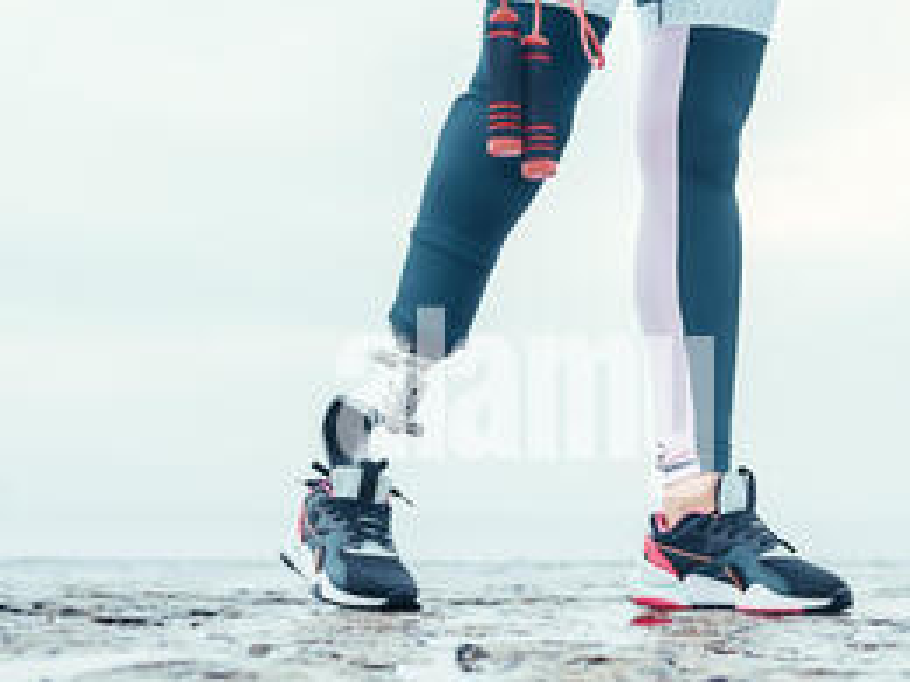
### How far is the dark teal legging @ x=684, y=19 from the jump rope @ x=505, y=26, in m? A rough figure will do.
Approximately 0.28 meters.

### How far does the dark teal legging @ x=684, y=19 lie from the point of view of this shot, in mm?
Its depth is about 1799 millimeters.

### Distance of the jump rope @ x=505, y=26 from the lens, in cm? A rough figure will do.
I'd say 161 centimeters.

